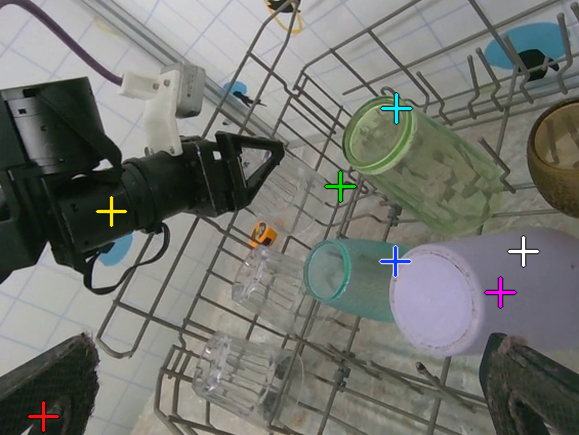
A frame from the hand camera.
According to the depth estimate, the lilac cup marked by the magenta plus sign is 210 mm from the camera.
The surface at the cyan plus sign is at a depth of 297 mm.
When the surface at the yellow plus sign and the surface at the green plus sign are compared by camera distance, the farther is the surface at the green plus sign.
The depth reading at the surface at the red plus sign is 78 mm.
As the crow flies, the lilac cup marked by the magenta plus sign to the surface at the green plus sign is 442 mm.
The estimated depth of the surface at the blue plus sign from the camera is 354 mm.
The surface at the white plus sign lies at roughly 235 mm from the camera.
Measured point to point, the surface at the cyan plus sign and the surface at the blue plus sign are 133 mm apart.
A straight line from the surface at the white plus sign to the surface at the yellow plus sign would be 274 mm long.
